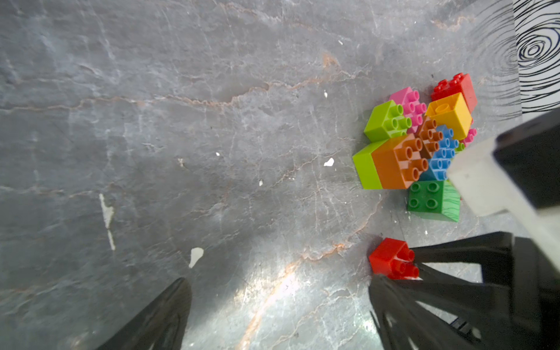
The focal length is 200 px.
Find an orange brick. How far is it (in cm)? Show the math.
Pixel: (399, 162)
Edge pixels: (376, 169), (421, 157)
Apparent size = sqrt((421 - 376)**2 + (169 - 157)**2) = 47 px
True size ~ 3.8 cm
Distance = focal length * true size / apparent size = 200 * 3.8 / 47 = 16.2 cm
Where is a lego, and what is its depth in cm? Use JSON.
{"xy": [434, 198], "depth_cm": 19.7}
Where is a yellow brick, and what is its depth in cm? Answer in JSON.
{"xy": [448, 111], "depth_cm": 23.1}
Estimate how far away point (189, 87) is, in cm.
11.4
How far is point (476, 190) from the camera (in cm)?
10.1
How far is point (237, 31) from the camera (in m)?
0.130
